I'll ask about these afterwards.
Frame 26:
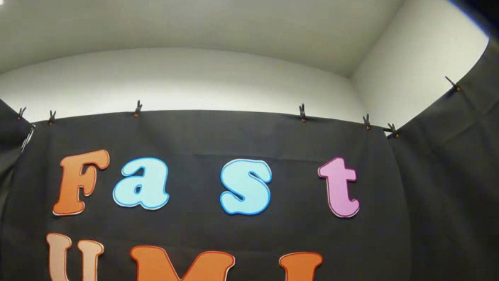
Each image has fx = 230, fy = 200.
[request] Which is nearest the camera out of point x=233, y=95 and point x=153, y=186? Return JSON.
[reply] {"value": "point x=153, y=186"}
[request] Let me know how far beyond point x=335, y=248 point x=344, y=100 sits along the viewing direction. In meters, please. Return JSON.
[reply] {"value_m": 1.76}
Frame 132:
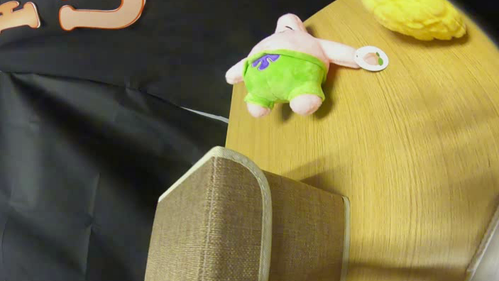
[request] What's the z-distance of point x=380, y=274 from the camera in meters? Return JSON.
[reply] {"value_m": 0.18}
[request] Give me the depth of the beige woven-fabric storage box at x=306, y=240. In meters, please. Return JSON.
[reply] {"value_m": 0.20}
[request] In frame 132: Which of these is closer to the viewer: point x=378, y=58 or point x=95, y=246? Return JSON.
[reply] {"value": "point x=378, y=58"}
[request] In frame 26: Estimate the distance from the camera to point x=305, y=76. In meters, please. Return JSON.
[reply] {"value_m": 2.53}
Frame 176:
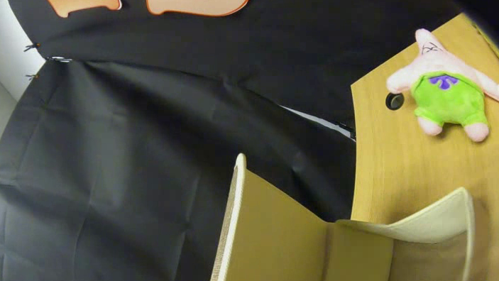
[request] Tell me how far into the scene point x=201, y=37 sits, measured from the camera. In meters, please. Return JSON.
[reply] {"value_m": 0.79}
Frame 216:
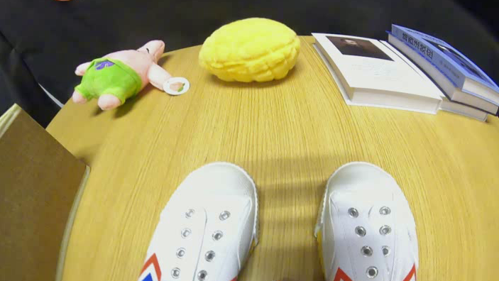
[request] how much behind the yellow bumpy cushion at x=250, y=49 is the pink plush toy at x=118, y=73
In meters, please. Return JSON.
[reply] {"value_m": 0.08}
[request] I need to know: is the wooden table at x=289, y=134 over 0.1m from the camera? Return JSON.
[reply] {"value": true}
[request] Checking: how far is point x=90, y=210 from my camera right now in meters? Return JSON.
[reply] {"value_m": 0.24}
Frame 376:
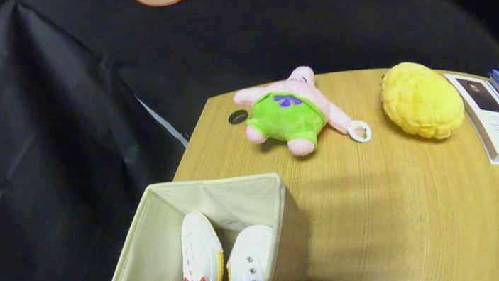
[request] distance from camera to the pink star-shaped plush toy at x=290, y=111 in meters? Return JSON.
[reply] {"value_m": 0.43}
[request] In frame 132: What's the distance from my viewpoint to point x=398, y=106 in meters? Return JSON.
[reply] {"value_m": 0.24}
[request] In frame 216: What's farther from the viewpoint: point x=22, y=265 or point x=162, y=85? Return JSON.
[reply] {"value": "point x=162, y=85"}
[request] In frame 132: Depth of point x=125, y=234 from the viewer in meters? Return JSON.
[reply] {"value_m": 0.69}
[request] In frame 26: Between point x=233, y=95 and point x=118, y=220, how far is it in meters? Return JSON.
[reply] {"value_m": 1.64}
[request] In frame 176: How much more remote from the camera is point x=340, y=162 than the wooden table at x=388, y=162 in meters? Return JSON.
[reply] {"value_m": 0.58}
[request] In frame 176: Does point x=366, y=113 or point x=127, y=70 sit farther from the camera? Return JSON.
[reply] {"value": "point x=127, y=70"}
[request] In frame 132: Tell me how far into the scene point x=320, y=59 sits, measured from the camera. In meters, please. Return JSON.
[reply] {"value_m": 0.33}
